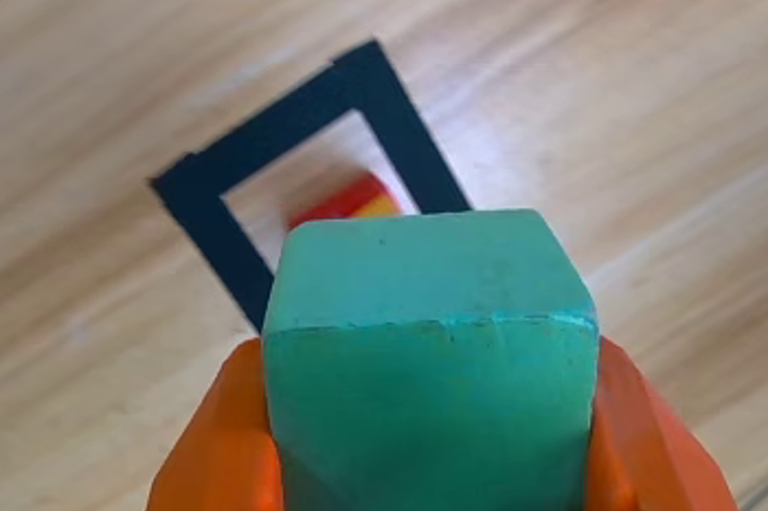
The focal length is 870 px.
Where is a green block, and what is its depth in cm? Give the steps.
Position in the image: (428, 341)
Endpoints: (267, 402), (592, 391)
Span in the image = √((592 − 267)² + (402 − 391)²) = 325 px
True span ≈ 4.1 cm
Distance from the camera = focal length × true span / span in the image = 870 × 4.1 / 325 = 11.0 cm
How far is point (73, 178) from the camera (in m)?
0.326
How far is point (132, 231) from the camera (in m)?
0.334
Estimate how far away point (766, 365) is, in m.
0.389
